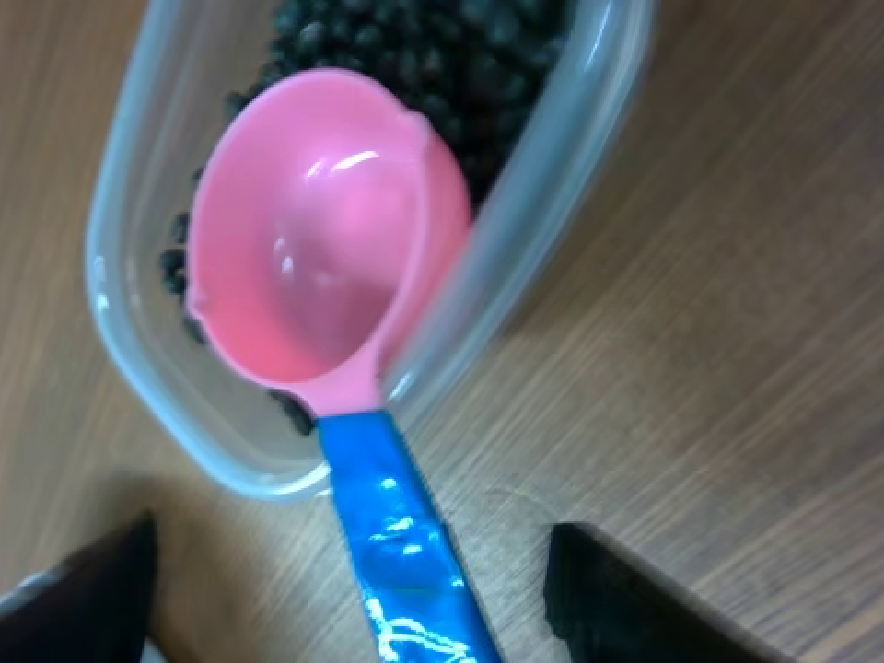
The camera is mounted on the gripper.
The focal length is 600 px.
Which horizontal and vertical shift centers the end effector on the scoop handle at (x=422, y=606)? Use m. Jog 0.012 meters to the right and 0.020 meters down.
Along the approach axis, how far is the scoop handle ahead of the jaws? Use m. Looks like 0.007 meters.
